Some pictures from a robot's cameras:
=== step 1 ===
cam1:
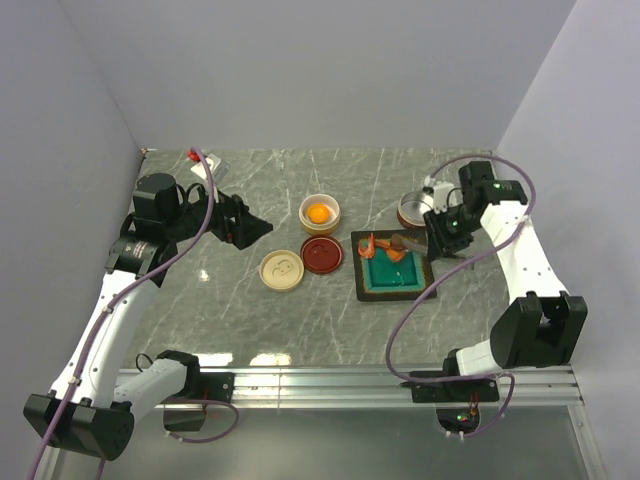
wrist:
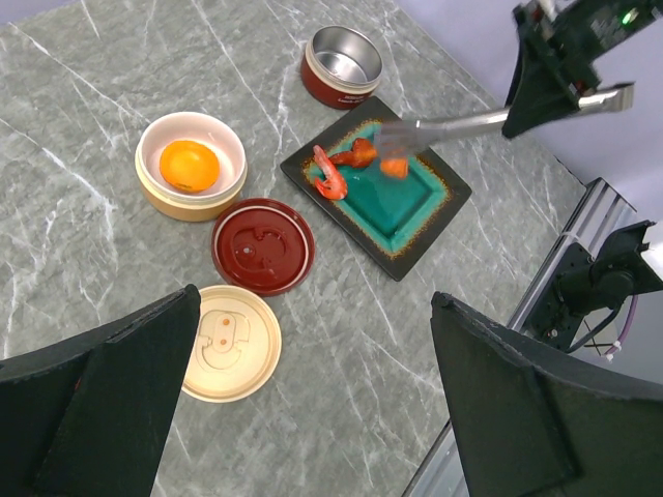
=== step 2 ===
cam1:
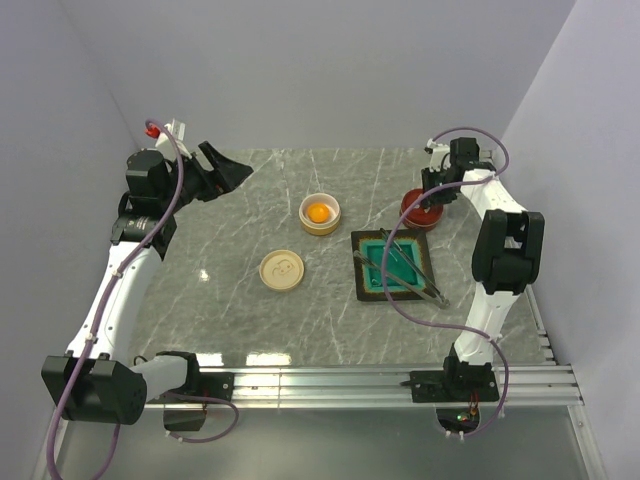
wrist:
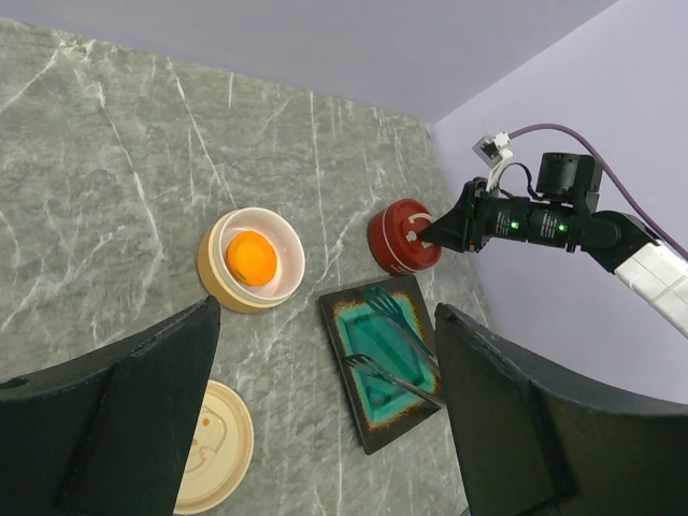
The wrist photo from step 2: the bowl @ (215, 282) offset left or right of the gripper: Left by 130 mm.
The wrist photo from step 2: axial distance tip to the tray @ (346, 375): 148 mm.
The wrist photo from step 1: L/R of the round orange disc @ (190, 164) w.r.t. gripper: Left.
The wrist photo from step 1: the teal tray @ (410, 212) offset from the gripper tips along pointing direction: 315 mm.
